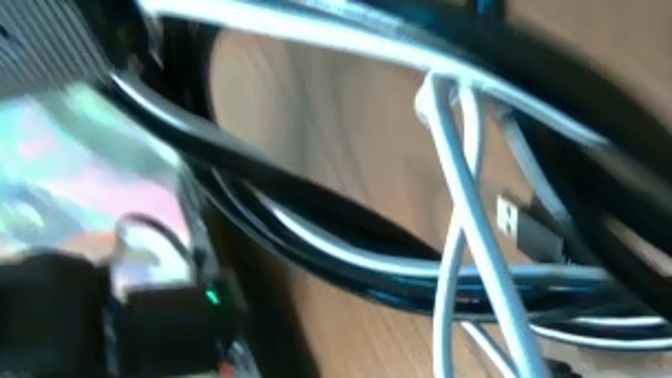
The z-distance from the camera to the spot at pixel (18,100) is 11.5 cm.
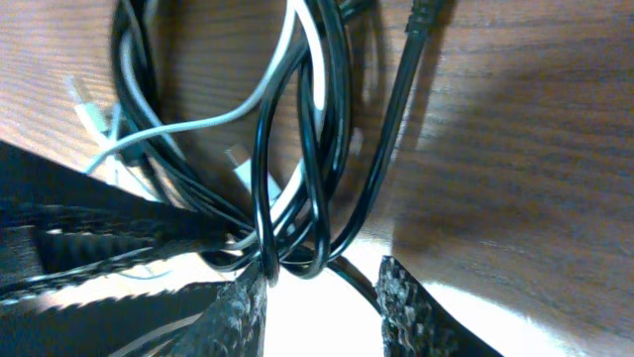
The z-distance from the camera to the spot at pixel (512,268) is 8.3 cm.
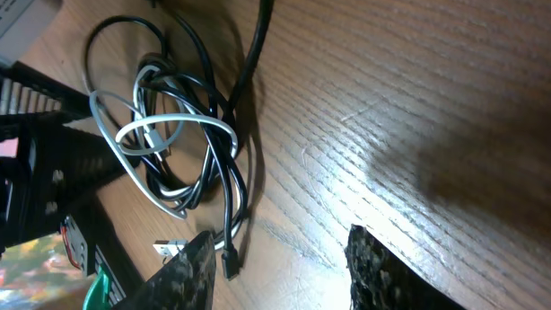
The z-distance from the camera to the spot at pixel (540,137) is 8.3 cm.
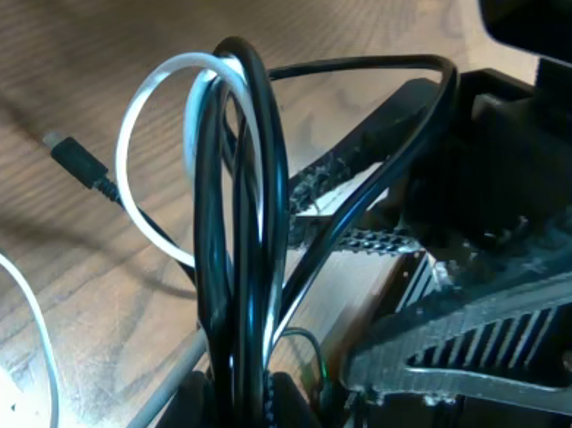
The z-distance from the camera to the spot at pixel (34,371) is 20.0 cm.
